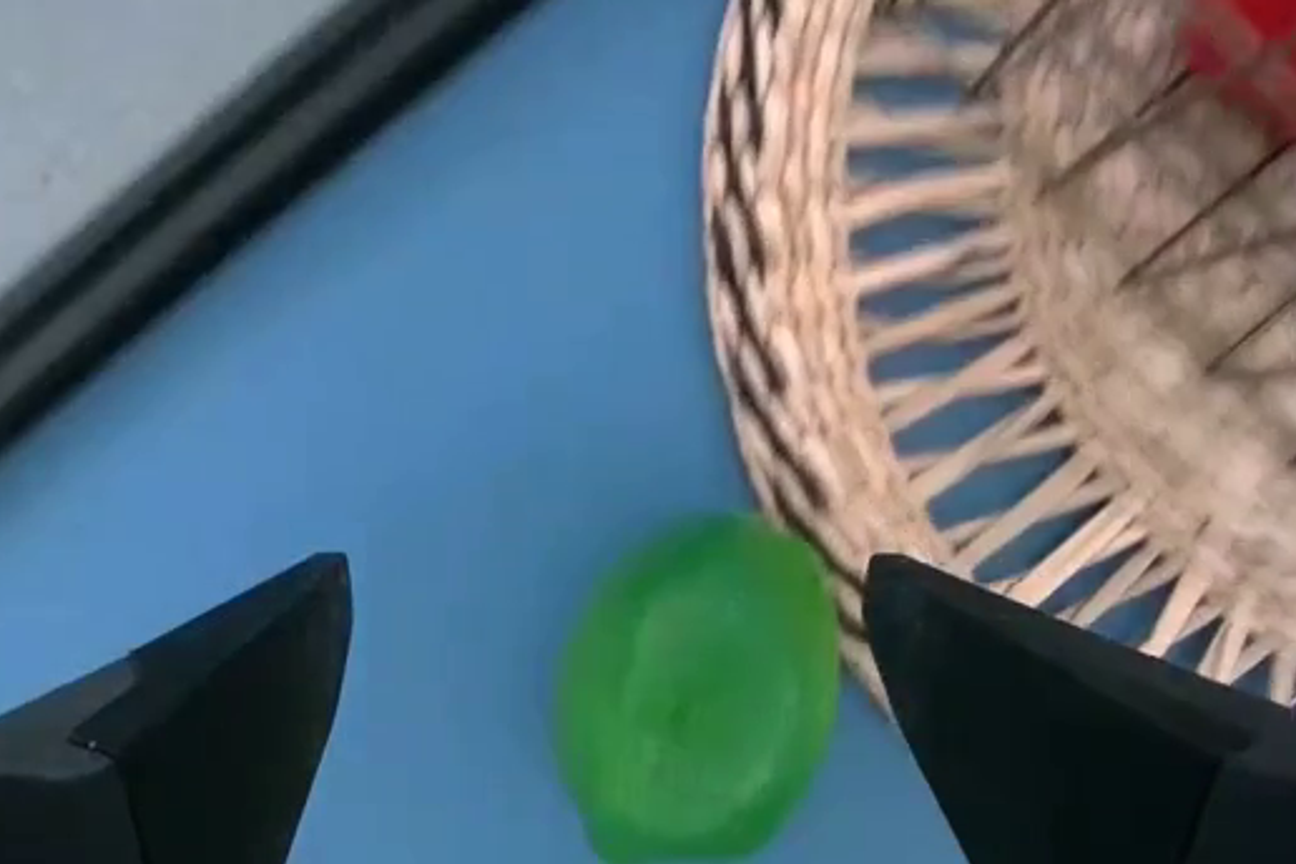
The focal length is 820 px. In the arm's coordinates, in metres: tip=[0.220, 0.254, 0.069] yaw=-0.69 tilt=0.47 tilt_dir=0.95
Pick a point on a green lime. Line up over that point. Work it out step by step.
Green lime: at (699, 684)
Where the gripper would land: (595, 588)
Gap right in the image: about 0.018 m
Gap up in the image: about -0.017 m
Image right, in the arm's axes = (cos(yaw), sin(yaw)) = (cos(-0.69), sin(-0.69)) = (0.771, -0.637)
Image up, in the arm's axes = (-sin(yaw), cos(yaw)) = (0.637, 0.771)
Move = gap right * image right + gap up * image up = 0.018 * (0.771, -0.637) + (-0.017) * (0.637, 0.771) = (0.003, -0.025) m
Goal = tip + move = (0.220, 0.254) + (0.003, -0.025) = (0.223, 0.229) m
Distance to move = sqrt(0.003^2 + (-0.025)^2) = 0.025 m
Lined up to begin with (within 0.02 m)? 0.025 >= 0.02, so no
